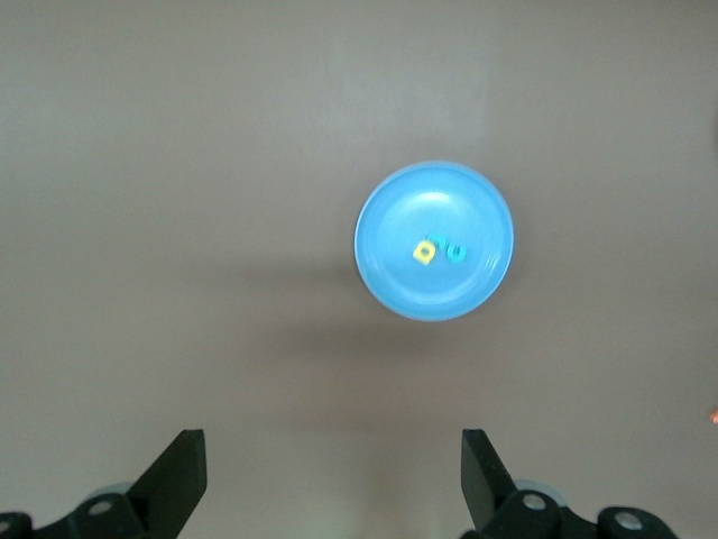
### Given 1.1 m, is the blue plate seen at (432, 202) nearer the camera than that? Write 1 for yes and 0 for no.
1

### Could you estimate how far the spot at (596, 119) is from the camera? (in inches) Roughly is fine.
About 21 in.

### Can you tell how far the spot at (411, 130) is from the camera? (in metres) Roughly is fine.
Roughly 0.54 m.

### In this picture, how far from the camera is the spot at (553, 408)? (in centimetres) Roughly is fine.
61 cm, roughly.

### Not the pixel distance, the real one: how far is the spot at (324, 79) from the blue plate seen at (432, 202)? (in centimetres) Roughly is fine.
20 cm or so.

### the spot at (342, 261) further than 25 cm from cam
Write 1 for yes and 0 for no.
1

